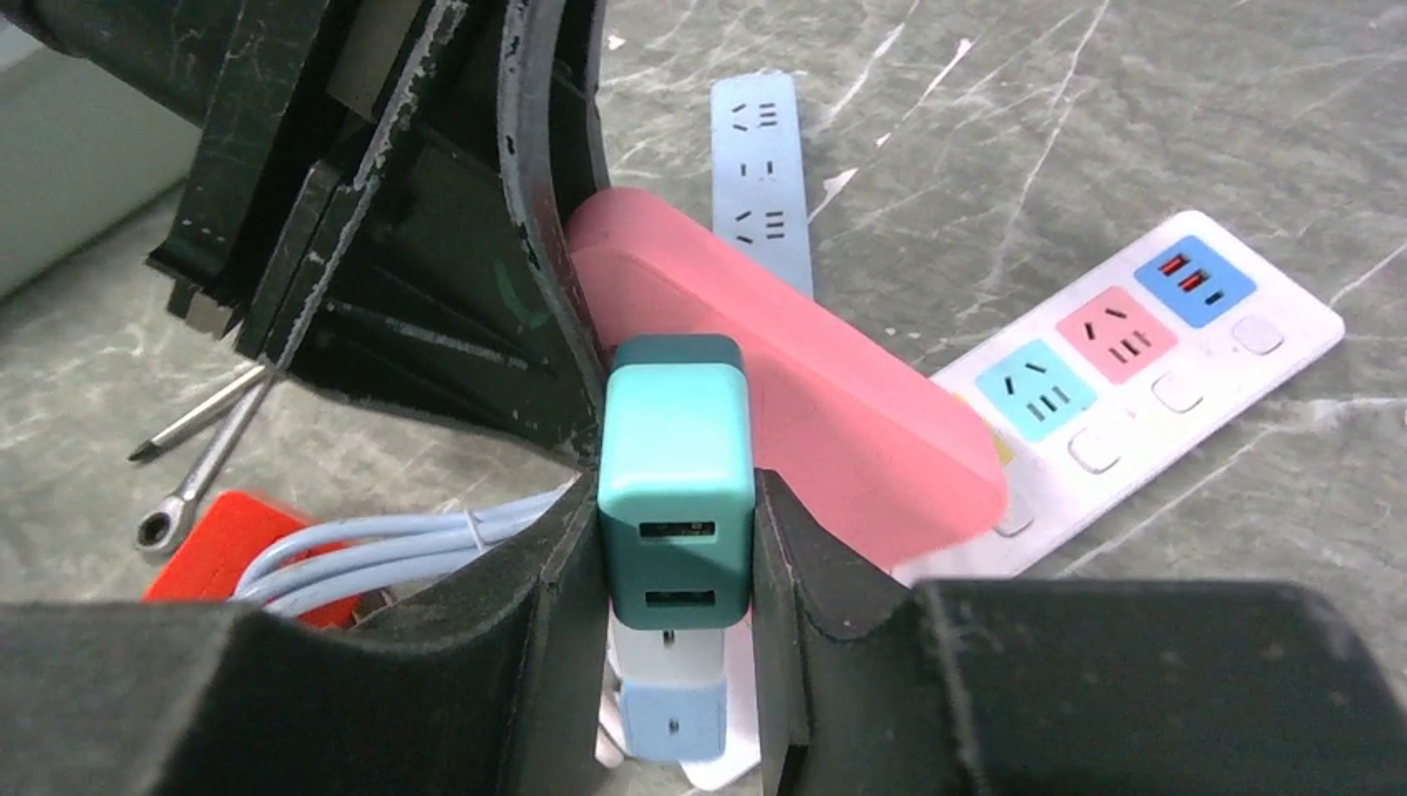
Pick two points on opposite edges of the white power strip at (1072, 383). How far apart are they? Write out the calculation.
Physical size ≈ 7.8 cm
Edges: (1024, 315), (1144, 483)
Size in the image = √((1144 - 1024)² + (483 - 315)²) = 206 px
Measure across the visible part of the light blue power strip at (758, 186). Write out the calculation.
Physical size ≈ 4.3 cm
Edges: (713, 191), (803, 183)
Size in the image = √((803 - 713)² + (191 - 183)²) = 90 px
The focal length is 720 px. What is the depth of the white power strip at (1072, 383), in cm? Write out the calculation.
Distance from the camera = focal length · physical size / size in the image = 720 · 7.8 / 206 = 27.3 cm
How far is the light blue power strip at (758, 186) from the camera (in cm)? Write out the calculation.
Distance from the camera = focal length · physical size / size in the image = 720 · 4.3 / 90 = 34.4 cm
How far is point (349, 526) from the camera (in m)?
0.241
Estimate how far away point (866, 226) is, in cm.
35.9
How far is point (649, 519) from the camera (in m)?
0.117
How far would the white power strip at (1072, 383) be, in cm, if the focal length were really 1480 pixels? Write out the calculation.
Distance from the camera = focal length · physical size / size in the image = 1480 · 7.8 / 206 = 56.0 cm
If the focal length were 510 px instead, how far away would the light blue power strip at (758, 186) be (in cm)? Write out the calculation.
Distance from the camera = focal length · physical size / size in the image = 510 · 4.3 / 90 = 24.4 cm
